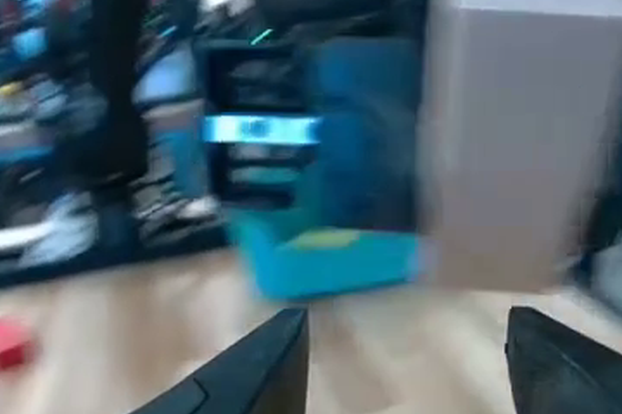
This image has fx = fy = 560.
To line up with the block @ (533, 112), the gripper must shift right.
